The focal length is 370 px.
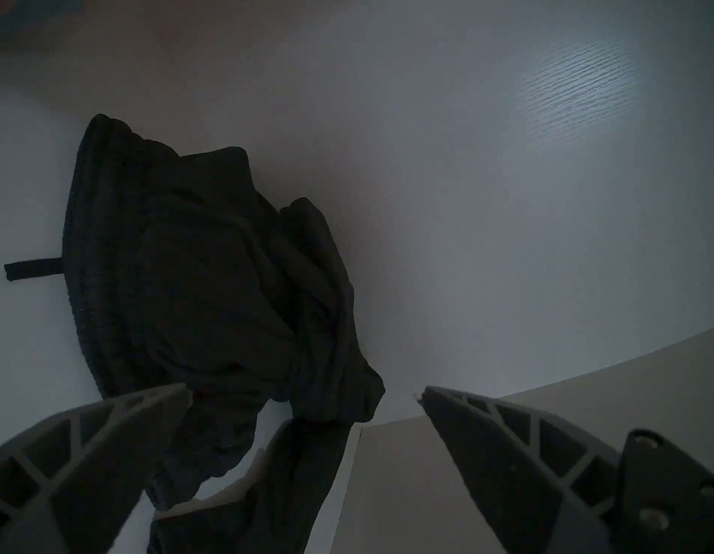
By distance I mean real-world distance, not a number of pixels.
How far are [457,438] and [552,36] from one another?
15.28 inches

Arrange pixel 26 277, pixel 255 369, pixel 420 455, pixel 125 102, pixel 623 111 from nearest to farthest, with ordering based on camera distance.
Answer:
pixel 26 277 → pixel 255 369 → pixel 125 102 → pixel 623 111 → pixel 420 455

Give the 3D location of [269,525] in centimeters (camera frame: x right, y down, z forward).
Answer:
(-5.8, 17.3, 22.9)

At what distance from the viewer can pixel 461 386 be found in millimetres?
462

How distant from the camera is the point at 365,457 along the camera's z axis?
45.1 centimetres

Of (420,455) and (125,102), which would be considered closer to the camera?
(125,102)

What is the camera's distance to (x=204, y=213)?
8.87 inches

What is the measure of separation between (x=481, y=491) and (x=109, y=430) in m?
0.09

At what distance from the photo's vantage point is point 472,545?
0.29 m

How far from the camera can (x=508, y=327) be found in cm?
42.5

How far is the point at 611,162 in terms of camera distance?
34.8 cm

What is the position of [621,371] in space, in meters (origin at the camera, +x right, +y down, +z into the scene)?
(0.305, 0.106, 0.398)

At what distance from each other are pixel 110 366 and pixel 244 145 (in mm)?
306

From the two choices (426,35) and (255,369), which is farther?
(426,35)

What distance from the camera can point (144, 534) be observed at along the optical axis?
17.0cm

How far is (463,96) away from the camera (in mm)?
357

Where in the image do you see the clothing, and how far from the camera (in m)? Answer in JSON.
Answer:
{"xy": [202, 285], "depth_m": 0.211}

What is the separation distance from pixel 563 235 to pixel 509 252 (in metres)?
0.06
